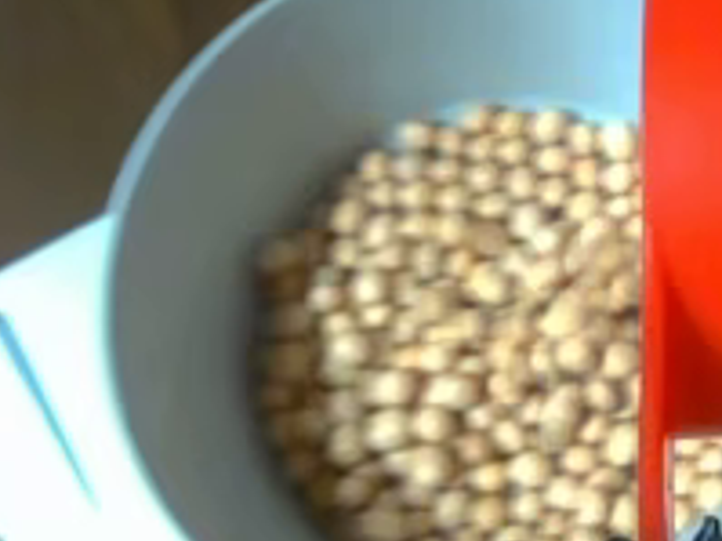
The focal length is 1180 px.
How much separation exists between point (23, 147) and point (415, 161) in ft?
0.363

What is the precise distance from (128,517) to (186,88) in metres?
0.090

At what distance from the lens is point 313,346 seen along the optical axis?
21.4 cm

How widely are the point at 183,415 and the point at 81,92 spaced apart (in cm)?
12.8

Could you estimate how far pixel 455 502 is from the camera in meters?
0.201

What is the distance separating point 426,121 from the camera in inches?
8.90

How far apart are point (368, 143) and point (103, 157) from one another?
8.8 centimetres

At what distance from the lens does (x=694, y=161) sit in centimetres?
10.6

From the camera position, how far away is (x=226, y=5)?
0.298 m

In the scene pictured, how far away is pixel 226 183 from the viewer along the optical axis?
0.677 ft

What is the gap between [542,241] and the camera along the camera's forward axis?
214 mm

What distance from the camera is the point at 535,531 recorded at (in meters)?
0.197

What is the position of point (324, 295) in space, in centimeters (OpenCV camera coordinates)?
(-0.5, 0.4, 21.6)

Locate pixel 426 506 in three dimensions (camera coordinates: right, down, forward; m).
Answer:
(0.012, 0.039, 0.202)

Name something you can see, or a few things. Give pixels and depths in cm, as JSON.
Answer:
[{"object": "bowl", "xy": [186, 281], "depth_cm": 20.1}]
